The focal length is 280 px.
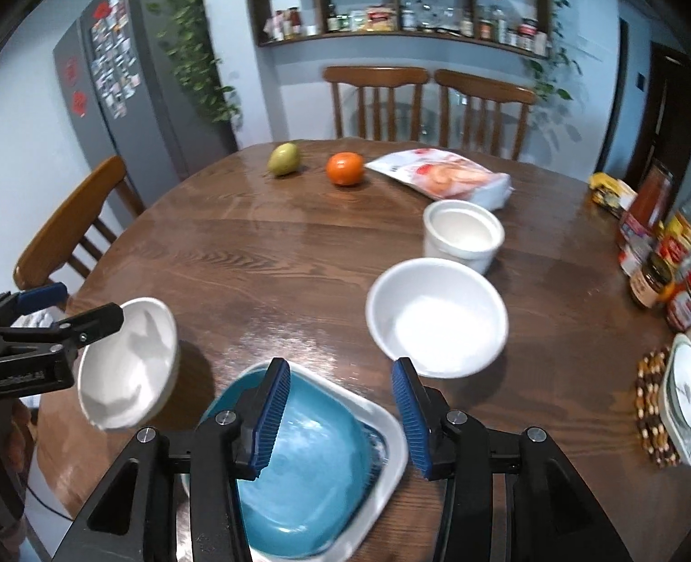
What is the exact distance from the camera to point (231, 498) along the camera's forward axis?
0.046m

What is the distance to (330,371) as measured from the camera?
0.234m

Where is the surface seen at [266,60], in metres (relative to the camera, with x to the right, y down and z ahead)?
(-0.377, -1.075, 1.008)

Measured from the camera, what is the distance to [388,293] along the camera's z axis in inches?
9.59

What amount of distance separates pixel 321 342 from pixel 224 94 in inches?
56.57

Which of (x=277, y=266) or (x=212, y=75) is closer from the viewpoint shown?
(x=277, y=266)

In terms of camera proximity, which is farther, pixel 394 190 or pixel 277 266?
pixel 394 190

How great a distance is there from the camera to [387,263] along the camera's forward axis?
31.6 cm

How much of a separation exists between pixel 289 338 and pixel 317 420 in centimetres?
9.2

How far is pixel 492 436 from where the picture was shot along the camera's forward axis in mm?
69

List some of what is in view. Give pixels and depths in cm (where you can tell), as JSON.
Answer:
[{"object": "white pot", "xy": [463, 238], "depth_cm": 29.2}, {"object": "trivet", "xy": [651, 408]}, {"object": "white squarish dish", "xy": [385, 432], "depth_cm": 18.1}, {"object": "teal bowl", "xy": [309, 472], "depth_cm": 16.5}, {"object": "food packet", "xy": [445, 175], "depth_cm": 35.3}, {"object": "pear", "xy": [284, 159], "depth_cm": 45.3}]

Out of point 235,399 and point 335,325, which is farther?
point 335,325

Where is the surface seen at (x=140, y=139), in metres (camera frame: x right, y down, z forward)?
(-0.919, -0.653, 0.893)

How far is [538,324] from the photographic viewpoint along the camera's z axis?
244 millimetres

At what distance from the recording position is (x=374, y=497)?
6.00 inches

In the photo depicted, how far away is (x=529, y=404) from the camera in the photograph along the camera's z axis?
192mm

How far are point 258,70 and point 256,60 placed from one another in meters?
0.057

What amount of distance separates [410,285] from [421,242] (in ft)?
0.332
